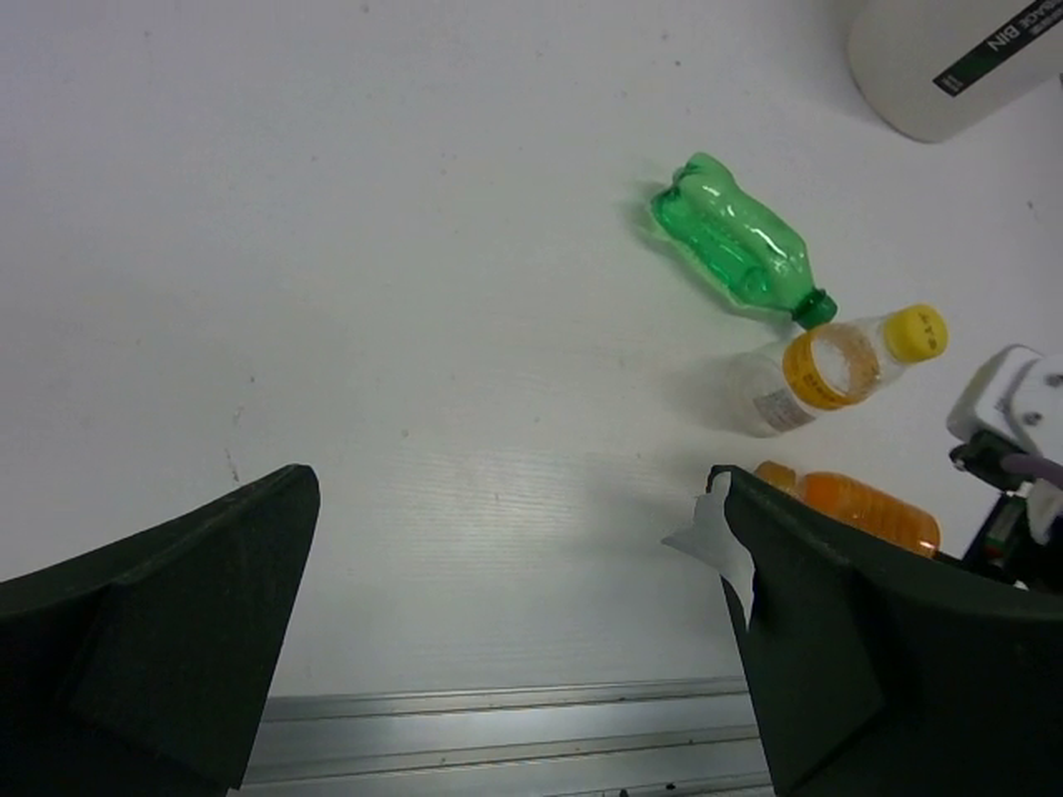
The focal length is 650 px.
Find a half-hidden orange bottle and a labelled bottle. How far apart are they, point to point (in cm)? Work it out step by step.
Half-hidden orange bottle: pixel (839, 497), depth ≈ 41.5 cm
Labelled bottle: pixel (832, 366), depth ≈ 39.7 cm
Gap across the image ≈ 8.4 cm
Depth gap = 41.5 − 39.7 = 1.8 cm
Total distance = √(gap across the image² + depth gap²) = √(8.4² + 1.8²) = 8.6 cm
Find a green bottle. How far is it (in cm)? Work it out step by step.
Location: (754, 258)
Edge pixels: (715, 287), (780, 217)
Apparent size = √((780 − 715)² + (287 − 217)²) = 96 px
Real size ≈ 6.5 cm
Depth = focal length × real size ÷ apparent size = 650 × 6.5 ÷ 96 = 44.0 cm
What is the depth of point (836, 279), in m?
0.535
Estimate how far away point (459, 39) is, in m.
0.466
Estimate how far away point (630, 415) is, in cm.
43.8
